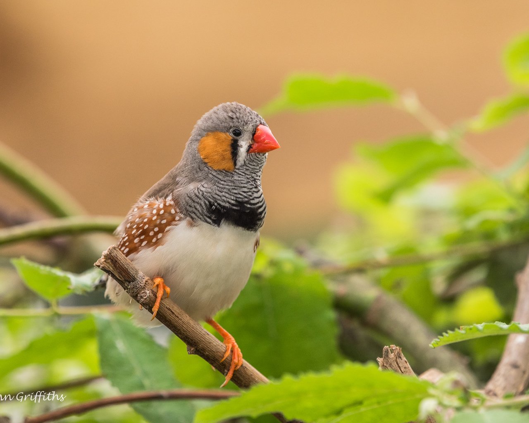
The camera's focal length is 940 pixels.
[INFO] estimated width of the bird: 4.7 cm
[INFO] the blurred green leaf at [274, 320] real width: 4.4 cm
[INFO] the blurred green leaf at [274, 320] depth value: 38.4 cm
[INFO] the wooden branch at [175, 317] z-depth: 29.8 cm
